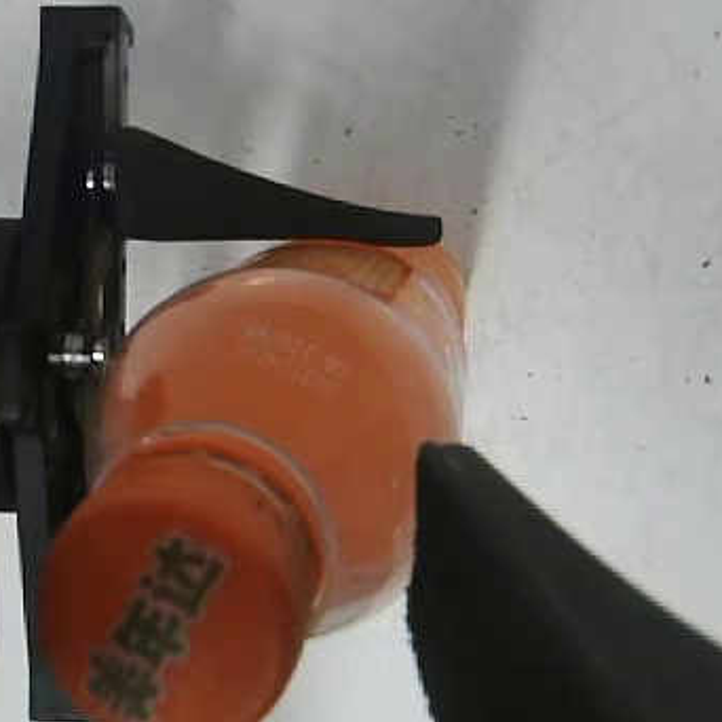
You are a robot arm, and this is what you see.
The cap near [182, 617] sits 2 cm from the gripper's fingertips.
